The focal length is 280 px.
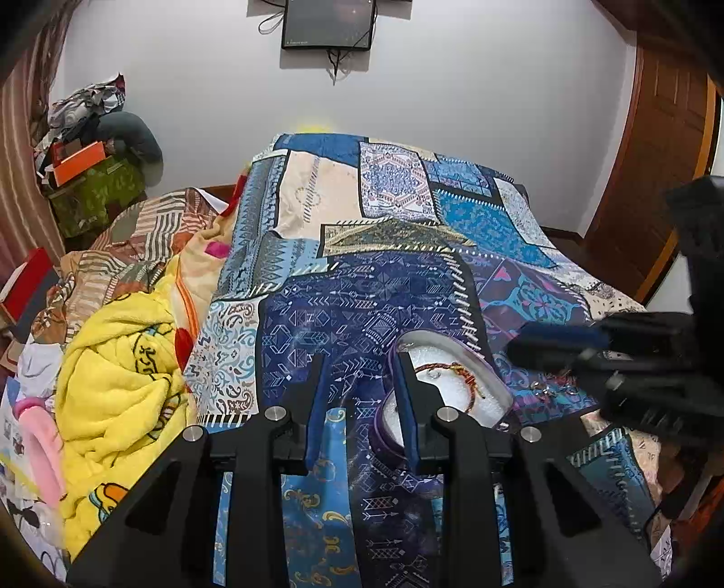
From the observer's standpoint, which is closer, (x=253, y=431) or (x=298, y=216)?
(x=253, y=431)

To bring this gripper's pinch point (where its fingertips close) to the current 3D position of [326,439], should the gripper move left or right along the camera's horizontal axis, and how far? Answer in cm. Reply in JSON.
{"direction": "left", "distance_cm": 2.5}

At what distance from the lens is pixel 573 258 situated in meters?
1.63

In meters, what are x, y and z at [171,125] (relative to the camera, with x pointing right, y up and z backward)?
(-1.007, 0.872, -1.007)

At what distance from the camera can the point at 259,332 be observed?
0.768ft

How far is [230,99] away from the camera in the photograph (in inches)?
39.61

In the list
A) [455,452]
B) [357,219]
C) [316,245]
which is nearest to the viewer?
[455,452]

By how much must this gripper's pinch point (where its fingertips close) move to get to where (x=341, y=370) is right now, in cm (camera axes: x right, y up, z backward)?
(-1.7, -2.6, -8.0)

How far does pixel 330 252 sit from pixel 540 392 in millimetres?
291

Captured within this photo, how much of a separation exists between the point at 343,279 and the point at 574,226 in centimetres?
239.4

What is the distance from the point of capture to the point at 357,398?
19.3 cm

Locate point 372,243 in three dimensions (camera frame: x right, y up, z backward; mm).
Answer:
(13, 64, -362)

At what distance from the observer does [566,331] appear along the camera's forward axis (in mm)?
128

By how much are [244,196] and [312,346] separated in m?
0.39

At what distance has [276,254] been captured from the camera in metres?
0.33

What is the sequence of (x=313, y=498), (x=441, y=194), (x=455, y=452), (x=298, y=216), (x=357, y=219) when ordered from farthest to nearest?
(x=441, y=194) → (x=357, y=219) → (x=298, y=216) → (x=313, y=498) → (x=455, y=452)

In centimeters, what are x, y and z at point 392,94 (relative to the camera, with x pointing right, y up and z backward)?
(14.3, 97.1, -111.4)

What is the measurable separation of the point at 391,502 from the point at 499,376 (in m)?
0.15

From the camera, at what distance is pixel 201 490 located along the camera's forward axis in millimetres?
48

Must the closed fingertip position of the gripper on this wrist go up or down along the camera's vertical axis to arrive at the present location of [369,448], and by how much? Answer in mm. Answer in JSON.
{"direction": "down", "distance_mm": 71}

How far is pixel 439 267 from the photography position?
0.29 meters

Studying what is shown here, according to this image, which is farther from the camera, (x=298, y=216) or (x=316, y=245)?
(x=298, y=216)

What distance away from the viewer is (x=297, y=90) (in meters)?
1.05

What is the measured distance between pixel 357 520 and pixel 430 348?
0.456 ft

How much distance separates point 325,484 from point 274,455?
0.12 metres

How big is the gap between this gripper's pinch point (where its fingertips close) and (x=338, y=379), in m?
0.09

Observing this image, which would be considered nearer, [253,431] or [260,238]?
[253,431]
